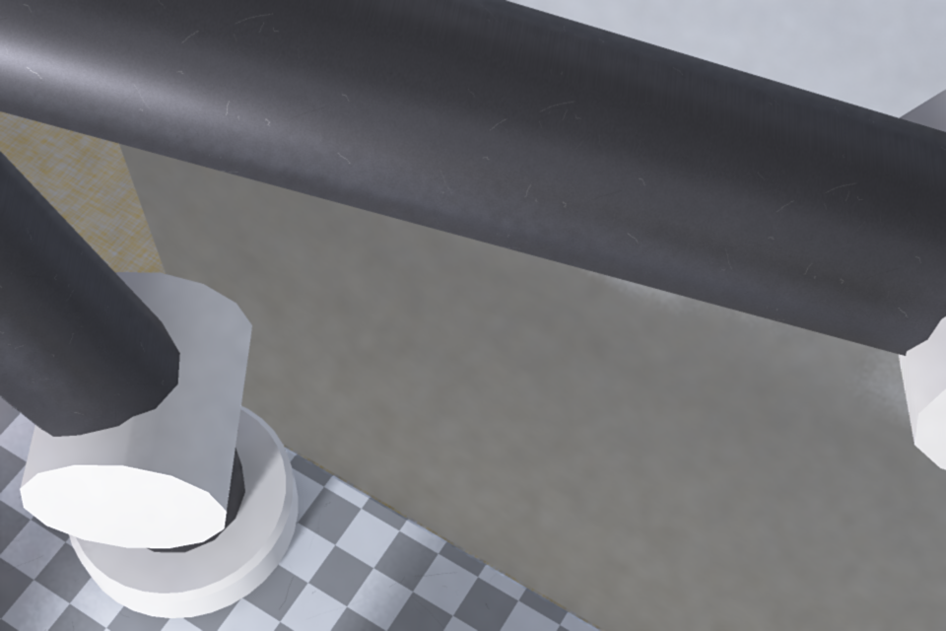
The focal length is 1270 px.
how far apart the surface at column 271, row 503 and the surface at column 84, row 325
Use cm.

about 22.8 centimeters

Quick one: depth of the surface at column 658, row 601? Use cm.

about 155.6 centimeters

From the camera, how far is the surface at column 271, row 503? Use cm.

about 78.1 centimeters

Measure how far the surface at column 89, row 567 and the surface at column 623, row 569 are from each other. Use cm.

about 89.5 centimeters

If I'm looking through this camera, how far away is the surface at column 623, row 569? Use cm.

about 154.0 centimeters

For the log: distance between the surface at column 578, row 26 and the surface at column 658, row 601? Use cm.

about 122.9 centimeters

